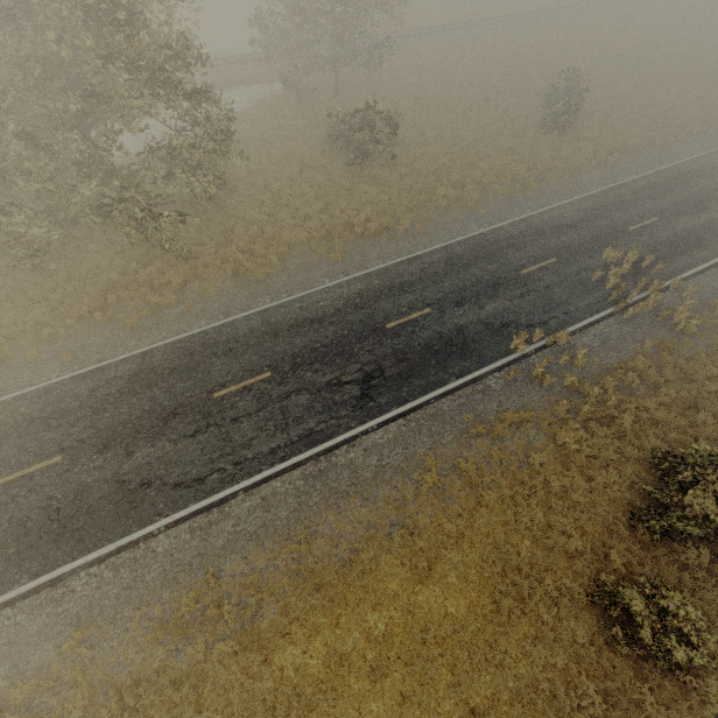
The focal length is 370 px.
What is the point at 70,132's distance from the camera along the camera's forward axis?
14.4 metres

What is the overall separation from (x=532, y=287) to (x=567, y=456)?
26.3 feet

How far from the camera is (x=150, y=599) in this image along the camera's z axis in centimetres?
1050

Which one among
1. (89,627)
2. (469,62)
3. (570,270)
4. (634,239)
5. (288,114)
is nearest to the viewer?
(89,627)

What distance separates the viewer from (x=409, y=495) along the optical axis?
455 inches

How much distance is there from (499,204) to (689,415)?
14244 mm

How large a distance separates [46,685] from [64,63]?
18571mm

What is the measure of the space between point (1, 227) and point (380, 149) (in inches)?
733

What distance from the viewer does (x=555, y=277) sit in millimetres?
17628

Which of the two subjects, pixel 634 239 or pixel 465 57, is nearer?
pixel 634 239

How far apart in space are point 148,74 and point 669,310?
22.2 m

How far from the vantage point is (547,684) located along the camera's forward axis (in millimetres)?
9319

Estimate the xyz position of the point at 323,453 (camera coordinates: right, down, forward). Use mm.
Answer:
(-1223, 3264, 12860)

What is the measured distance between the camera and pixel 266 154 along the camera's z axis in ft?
82.6

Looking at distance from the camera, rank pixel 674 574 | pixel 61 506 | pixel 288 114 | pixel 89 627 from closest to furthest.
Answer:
pixel 89 627, pixel 674 574, pixel 61 506, pixel 288 114

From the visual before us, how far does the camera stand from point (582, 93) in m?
28.0

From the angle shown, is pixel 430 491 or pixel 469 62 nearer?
pixel 430 491

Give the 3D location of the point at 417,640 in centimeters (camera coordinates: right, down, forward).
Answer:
(159, 757, 1006)

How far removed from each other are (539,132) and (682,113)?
1145 centimetres

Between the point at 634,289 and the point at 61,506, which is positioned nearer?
the point at 61,506

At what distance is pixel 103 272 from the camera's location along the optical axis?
18.4 meters
